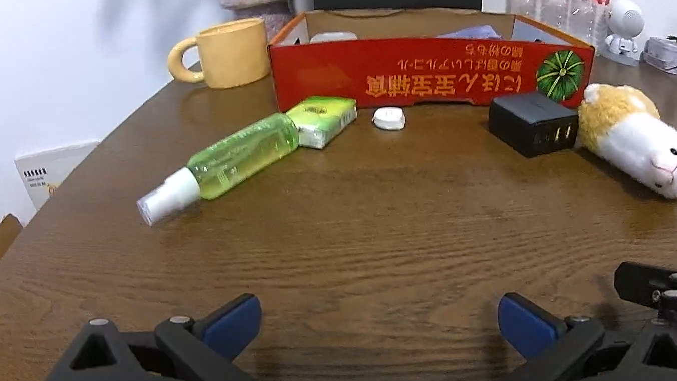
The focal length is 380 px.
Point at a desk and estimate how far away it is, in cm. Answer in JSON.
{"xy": [385, 228], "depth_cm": 21.3}
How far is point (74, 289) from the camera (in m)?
0.170
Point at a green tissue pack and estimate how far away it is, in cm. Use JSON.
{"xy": [324, 120], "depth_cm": 29.0}
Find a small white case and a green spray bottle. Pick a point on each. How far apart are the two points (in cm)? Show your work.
Small white case: at (390, 118), depth ~ 31.4 cm
Green spray bottle: at (234, 160), depth ~ 24.2 cm
Gap in the image plane ~ 11.6 cm
Depth gap = 31.4 - 24.2 = 7.2 cm
Total distance = sqrt(gap in the image plane**2 + depth gap**2) = sqrt(11.6**2 + 7.2**2) = 13.7 cm
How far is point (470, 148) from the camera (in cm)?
28.7
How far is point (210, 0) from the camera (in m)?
0.564
